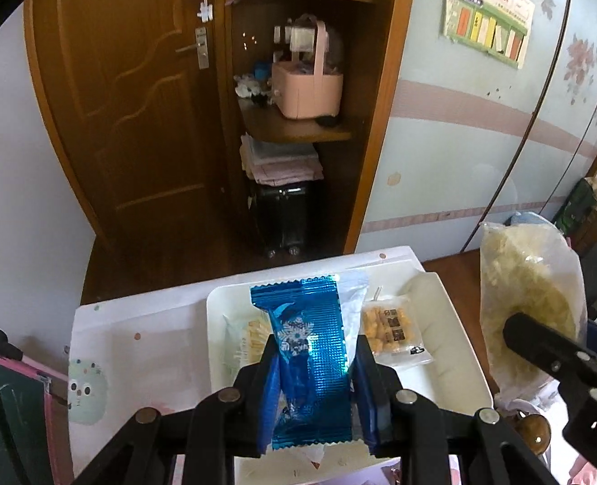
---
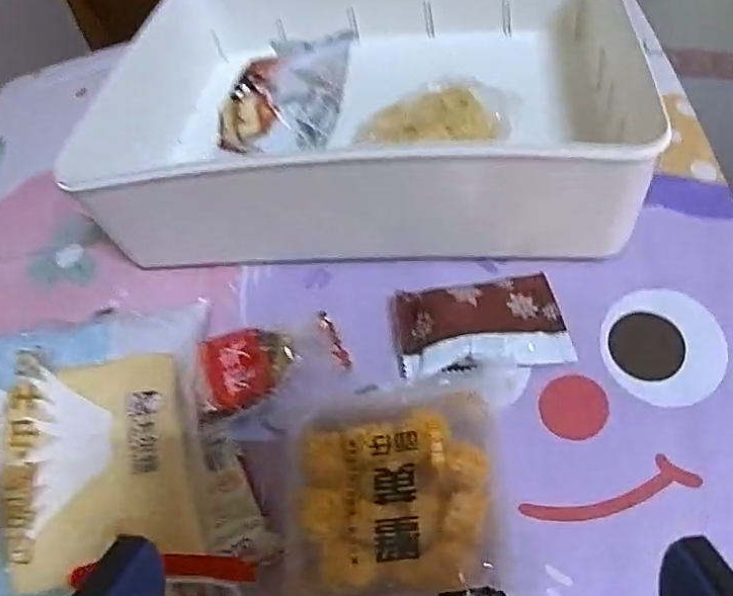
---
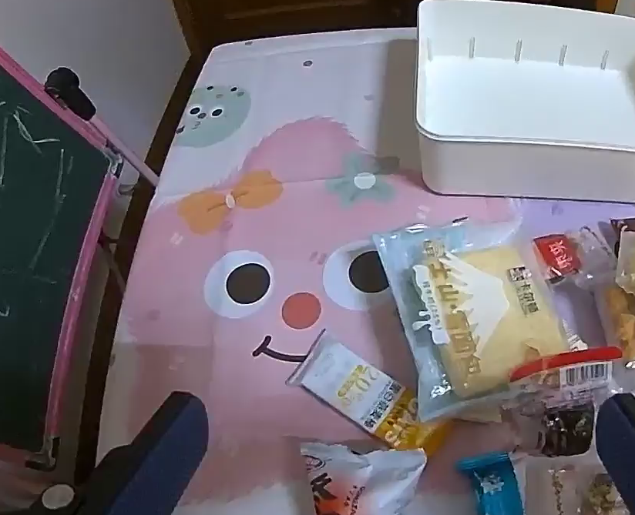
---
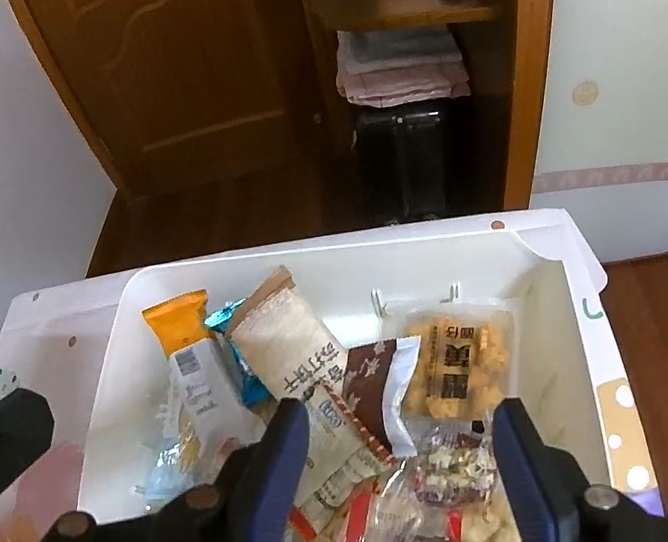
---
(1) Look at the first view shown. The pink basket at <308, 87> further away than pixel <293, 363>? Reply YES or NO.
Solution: YES
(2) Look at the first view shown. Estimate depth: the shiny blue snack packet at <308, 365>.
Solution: The depth is 9.7 centimetres.
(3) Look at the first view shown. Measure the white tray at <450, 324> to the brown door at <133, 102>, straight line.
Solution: Looks like 134.6 centimetres.
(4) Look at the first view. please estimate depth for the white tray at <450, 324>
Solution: It's roughly 32.4 centimetres from the lens.
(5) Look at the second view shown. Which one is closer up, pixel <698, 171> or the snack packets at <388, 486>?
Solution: Looks like the snack packets at <388, 486>.
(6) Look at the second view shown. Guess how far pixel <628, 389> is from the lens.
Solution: Maybe 26.9 centimetres.
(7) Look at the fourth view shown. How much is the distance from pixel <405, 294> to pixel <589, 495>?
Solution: Best guess: 26.9 centimetres.
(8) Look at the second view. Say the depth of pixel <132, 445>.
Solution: Maybe 25.1 centimetres.
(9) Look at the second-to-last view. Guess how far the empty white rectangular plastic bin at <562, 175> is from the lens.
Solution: 37.7 centimetres, roughly.
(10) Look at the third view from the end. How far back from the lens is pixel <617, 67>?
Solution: About 33.1 centimetres.
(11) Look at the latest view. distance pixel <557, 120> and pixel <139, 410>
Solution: 76.3 centimetres
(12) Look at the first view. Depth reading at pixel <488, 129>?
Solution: Pixel <488, 129> sits about 77.9 centimetres away.
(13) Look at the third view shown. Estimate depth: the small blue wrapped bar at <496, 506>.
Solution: Somewhere near 27.0 centimetres.
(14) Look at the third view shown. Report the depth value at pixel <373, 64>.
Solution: Pixel <373, 64> sits about 56.2 centimetres away.
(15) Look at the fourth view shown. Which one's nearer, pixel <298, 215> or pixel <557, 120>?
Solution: pixel <557, 120>
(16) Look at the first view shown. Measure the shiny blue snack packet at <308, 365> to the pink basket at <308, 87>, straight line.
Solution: Straight line: 79.1 centimetres.
